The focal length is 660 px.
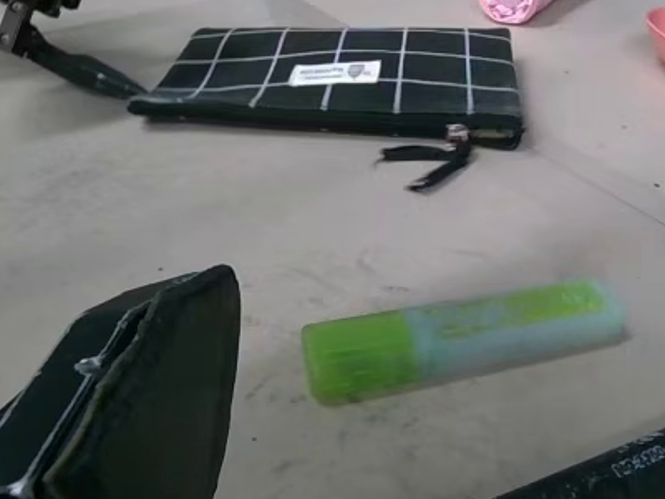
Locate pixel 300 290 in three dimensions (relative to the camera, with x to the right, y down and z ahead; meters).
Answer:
(-0.012, 0.016, 0.257)

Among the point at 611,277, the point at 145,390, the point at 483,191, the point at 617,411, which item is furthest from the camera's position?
the point at 483,191

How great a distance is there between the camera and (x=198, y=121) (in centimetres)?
36.9

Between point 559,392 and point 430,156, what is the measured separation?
0.16m

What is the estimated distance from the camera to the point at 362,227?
0.29m

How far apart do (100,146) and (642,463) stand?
295 mm

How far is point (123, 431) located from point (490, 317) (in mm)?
175

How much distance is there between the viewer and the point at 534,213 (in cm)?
29.1

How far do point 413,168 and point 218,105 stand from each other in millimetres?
114

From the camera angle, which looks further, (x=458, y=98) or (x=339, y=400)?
(x=458, y=98)

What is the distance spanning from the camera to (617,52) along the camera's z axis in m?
0.44

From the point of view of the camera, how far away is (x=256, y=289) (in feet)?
0.85

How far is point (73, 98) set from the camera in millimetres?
400

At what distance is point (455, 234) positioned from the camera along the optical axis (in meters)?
0.28

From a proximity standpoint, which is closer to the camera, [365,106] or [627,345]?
[627,345]

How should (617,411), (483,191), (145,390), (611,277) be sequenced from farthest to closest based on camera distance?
(483,191) > (611,277) > (617,411) > (145,390)

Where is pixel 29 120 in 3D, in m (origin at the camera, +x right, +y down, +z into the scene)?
(-0.169, -0.073, 0.379)

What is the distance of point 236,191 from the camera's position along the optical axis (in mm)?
315

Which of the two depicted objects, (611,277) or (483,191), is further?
(483,191)

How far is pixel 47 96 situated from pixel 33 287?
182 millimetres

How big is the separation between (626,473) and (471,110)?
21.3cm

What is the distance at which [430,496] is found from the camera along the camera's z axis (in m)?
0.19

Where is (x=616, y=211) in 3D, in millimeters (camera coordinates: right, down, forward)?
(131, -17, 290)
